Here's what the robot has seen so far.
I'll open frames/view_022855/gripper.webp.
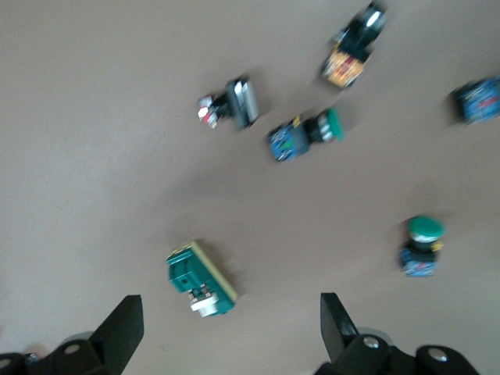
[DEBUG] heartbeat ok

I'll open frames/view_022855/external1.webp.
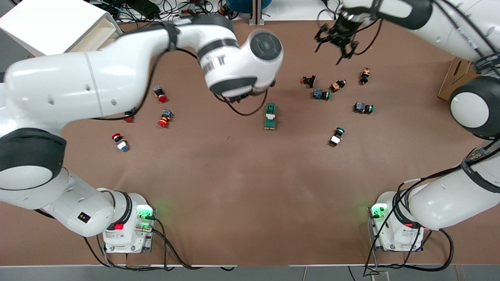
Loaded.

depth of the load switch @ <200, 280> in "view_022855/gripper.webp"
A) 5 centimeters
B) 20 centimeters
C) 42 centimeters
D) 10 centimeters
C)
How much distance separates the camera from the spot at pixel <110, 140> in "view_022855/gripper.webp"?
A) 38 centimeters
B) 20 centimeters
A)
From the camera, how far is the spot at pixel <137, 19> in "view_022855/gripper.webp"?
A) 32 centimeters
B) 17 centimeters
A)
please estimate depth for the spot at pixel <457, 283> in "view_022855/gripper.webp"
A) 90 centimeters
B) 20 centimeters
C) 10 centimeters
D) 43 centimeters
D)
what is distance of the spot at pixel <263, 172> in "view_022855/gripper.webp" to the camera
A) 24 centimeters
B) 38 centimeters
B)
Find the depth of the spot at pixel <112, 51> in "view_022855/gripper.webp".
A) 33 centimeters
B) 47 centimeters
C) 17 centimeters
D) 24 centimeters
A)
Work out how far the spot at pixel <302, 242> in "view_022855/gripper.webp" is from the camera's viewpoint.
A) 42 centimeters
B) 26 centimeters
A)
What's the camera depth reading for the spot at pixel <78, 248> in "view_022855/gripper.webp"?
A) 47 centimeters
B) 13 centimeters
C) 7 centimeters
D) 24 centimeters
A)
